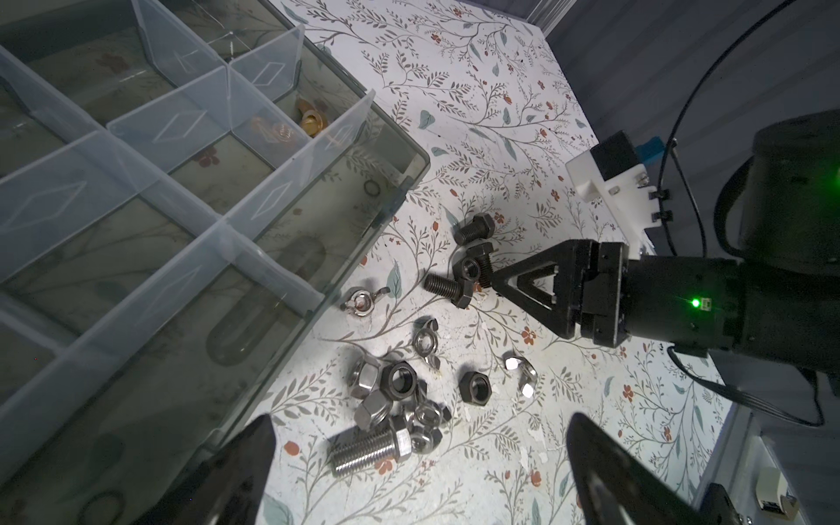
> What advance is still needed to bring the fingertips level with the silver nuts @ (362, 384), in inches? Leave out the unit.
2.9
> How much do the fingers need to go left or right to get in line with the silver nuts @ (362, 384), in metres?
left: 0.036
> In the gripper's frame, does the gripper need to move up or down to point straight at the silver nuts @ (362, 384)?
down
